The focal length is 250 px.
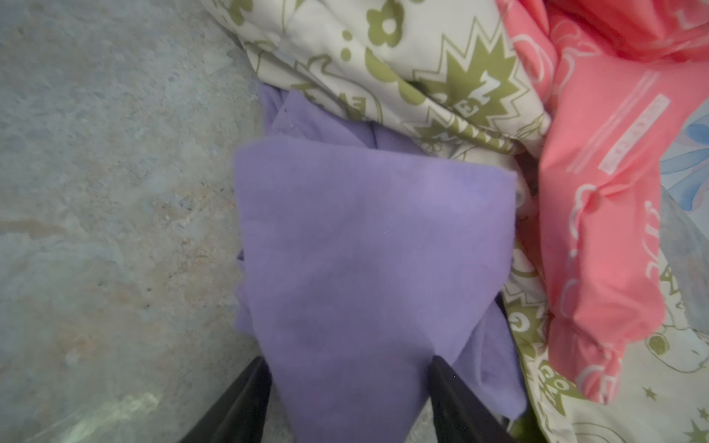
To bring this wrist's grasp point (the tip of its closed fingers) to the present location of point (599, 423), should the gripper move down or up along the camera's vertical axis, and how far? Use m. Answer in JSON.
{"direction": "down", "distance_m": 0.069}

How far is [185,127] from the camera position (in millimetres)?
125

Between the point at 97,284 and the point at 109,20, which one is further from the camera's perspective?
the point at 109,20

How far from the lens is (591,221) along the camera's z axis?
9.8 cm

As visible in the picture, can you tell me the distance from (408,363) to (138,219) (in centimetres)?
12.5

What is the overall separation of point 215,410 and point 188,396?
0.048m

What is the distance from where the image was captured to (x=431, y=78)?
97 mm

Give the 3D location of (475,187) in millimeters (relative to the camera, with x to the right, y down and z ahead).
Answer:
(50, -15, 98)

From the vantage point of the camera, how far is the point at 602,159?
107 millimetres

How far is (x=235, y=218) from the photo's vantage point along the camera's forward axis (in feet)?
0.406

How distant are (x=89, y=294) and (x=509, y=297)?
0.655 feet

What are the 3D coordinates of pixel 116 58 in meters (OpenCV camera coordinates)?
(-0.113, -0.077, 0.121)

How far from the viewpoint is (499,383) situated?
12.6 centimetres

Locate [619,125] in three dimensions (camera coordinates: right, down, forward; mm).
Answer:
(118, -42, 108)

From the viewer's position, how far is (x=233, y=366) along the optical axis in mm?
108

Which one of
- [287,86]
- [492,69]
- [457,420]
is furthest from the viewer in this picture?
[287,86]

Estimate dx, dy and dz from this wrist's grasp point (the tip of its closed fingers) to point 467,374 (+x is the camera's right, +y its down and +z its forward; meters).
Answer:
(0.059, 0.016, 0.027)

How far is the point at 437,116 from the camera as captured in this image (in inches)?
4.18

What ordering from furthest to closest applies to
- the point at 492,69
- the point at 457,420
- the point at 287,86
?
1. the point at 287,86
2. the point at 492,69
3. the point at 457,420

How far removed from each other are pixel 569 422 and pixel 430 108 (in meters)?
0.207

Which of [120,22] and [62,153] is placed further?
[120,22]

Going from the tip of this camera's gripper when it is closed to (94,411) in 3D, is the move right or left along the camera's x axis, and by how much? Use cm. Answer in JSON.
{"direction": "left", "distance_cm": 9.1}

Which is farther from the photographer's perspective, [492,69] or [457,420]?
[492,69]

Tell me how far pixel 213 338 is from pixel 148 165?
0.080 metres

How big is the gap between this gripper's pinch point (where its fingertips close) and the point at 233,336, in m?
0.054

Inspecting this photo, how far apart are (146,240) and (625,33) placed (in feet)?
0.787

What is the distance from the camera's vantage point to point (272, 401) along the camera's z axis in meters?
0.111
